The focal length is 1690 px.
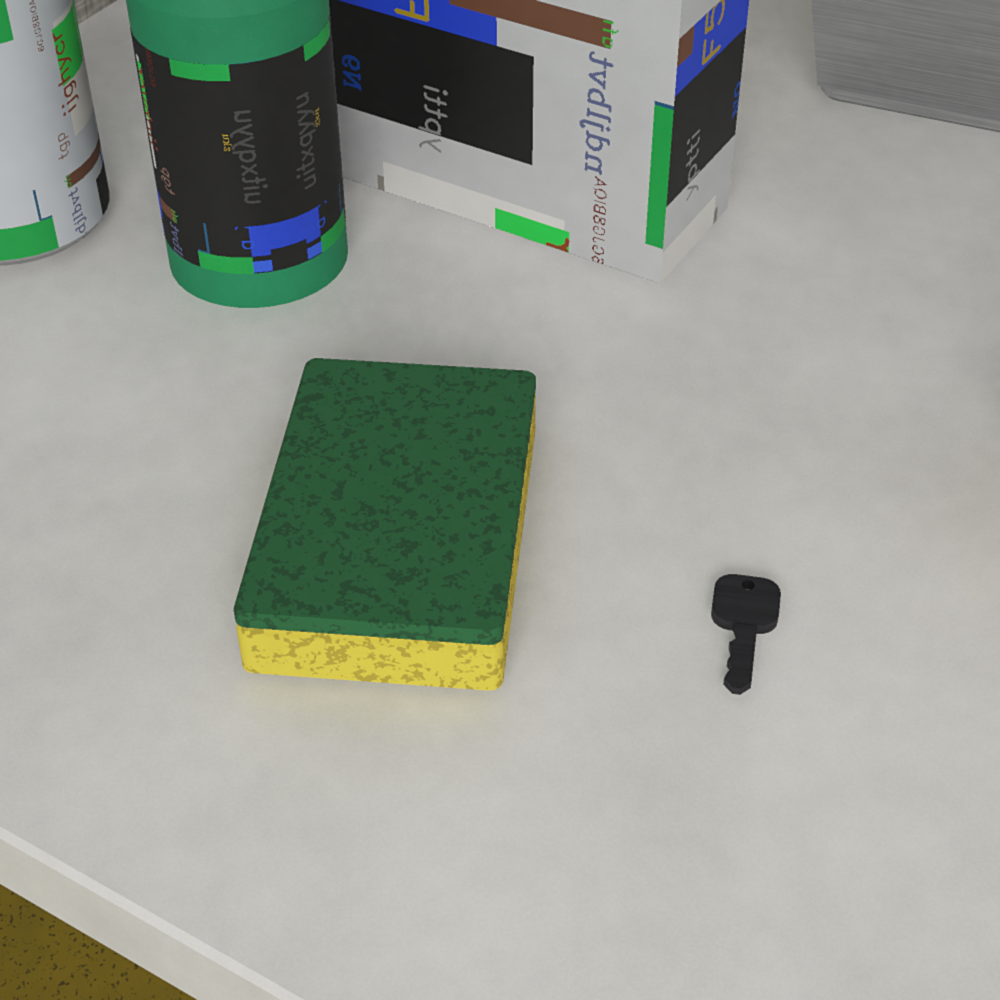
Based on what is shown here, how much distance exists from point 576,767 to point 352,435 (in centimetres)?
12.8

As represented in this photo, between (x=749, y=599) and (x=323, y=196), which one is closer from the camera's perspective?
(x=749, y=599)

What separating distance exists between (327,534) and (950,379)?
0.229 metres

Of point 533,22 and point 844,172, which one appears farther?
point 844,172

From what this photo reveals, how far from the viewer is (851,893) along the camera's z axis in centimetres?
42.6

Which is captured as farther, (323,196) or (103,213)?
(103,213)

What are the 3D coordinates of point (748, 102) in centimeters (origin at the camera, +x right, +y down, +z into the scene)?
(10.5, -16.8, 71.2)

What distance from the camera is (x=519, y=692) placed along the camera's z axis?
0.475 meters

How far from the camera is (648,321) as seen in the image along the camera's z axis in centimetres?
60.1

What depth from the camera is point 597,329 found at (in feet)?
1.960

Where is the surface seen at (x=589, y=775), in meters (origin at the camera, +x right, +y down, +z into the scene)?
(0.024, 0.074, 0.454)

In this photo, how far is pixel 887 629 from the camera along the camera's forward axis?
0.492 meters

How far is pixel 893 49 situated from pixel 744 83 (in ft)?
0.261

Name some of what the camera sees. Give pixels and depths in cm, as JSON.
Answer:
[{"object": "sponge", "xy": [392, 526], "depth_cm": 48.7}]

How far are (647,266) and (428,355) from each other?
9.0 cm

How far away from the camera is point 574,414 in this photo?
0.563 metres

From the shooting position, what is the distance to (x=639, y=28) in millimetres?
555

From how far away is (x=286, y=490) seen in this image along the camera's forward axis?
0.498 metres
